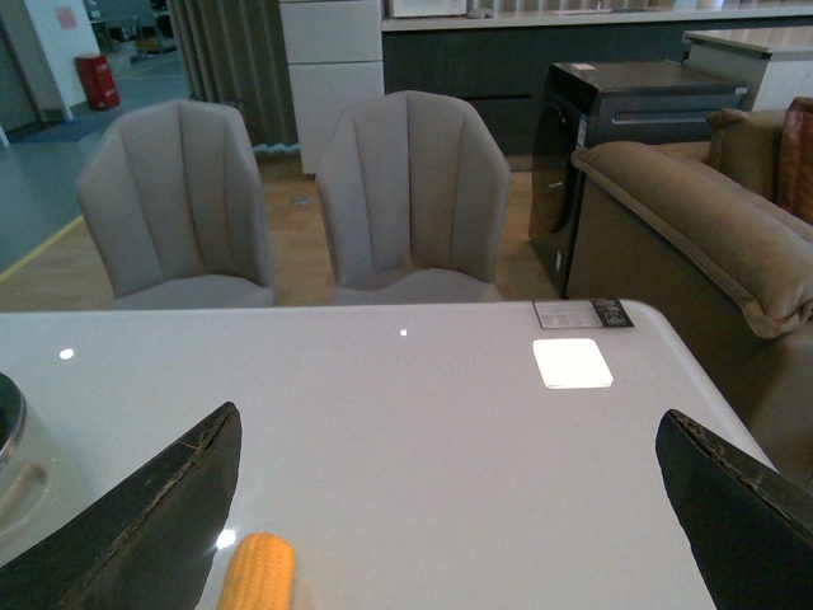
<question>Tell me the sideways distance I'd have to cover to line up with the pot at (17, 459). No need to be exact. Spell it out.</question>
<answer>Left: thirty centimetres</answer>
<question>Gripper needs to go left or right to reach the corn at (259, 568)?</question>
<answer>Left</answer>
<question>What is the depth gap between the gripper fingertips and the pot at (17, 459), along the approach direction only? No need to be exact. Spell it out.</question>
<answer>Nineteen centimetres</answer>
